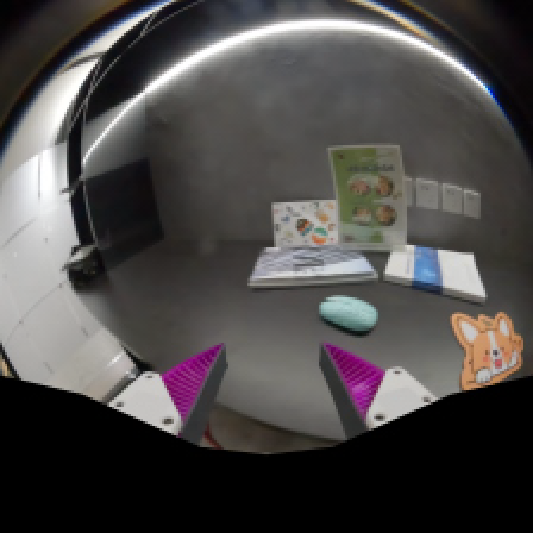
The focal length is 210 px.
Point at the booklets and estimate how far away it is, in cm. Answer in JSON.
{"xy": [327, 258], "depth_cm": 56.1}
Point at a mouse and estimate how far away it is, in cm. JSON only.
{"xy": [350, 312], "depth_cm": 31.7}
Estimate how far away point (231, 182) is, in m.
0.745
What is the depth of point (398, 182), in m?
0.453
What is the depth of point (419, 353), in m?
0.236
